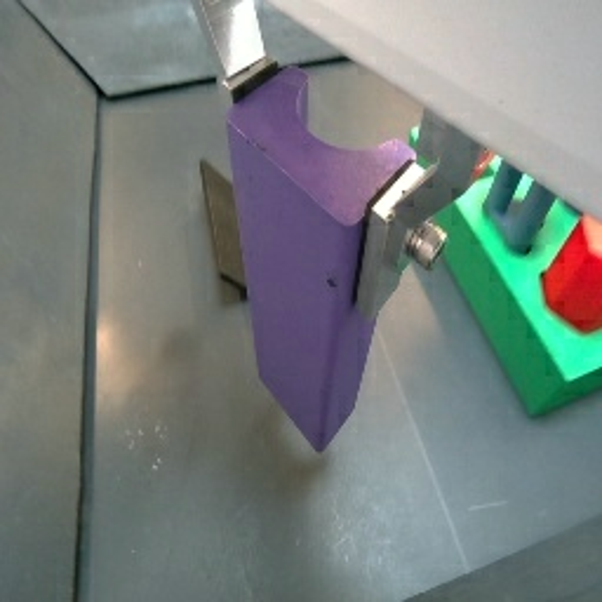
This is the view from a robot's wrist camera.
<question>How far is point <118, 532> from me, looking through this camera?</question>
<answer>The camera is 9.9 inches from point <118, 532>.</answer>
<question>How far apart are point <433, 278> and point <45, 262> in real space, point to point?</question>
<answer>Looks like 14.0 inches.</answer>
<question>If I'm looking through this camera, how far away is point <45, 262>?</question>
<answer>I'd say 12.4 inches.</answer>
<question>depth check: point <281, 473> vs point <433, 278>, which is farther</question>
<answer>My answer is point <433, 278>.</answer>
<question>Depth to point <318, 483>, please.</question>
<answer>Roughly 10.6 inches.</answer>
